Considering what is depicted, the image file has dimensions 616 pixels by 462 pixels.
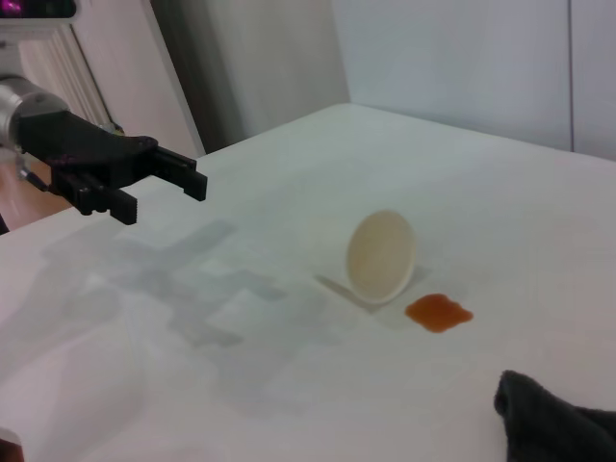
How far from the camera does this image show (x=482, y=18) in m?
0.696

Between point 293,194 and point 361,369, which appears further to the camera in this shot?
point 293,194

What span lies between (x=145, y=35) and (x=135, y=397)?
1679 millimetres

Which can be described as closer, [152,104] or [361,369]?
[361,369]

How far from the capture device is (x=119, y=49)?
217.1 centimetres

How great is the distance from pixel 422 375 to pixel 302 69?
3.704 feet

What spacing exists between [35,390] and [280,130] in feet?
1.917

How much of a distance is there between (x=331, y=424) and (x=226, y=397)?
0.084m

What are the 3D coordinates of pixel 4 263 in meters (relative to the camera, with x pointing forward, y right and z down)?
(0.698, -0.368, 0.036)

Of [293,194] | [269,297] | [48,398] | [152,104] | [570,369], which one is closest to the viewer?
[570,369]

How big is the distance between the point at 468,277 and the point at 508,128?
1.064 feet

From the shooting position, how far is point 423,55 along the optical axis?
2.639 feet

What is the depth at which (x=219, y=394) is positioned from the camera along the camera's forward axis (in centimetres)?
41.7

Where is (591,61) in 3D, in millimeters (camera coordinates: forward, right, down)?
(601, 283, -176)

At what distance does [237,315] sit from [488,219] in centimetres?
25.3

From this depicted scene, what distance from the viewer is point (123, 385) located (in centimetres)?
44.8

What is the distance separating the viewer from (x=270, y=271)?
1.816ft

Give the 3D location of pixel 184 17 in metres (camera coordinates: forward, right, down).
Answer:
(1.920, -0.425, -0.703)

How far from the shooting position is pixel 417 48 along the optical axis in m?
0.810

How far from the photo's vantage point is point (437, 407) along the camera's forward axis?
36.4 cm

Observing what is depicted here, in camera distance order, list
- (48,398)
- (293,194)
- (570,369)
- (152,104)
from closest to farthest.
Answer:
(570,369), (48,398), (293,194), (152,104)

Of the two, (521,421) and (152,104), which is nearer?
(521,421)

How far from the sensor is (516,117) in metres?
0.715
